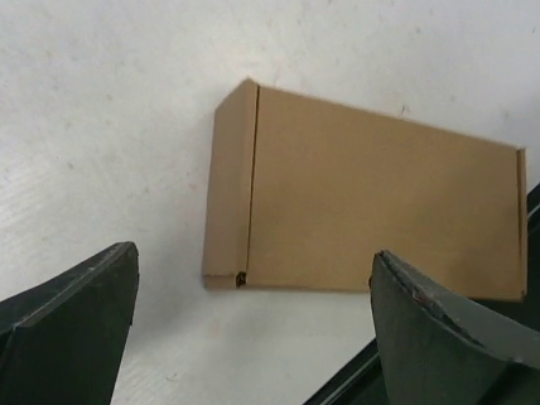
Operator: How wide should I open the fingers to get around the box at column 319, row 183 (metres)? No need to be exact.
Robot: Something like 0.09 m.
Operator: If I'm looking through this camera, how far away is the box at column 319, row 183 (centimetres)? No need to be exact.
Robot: Approximately 24 cm.
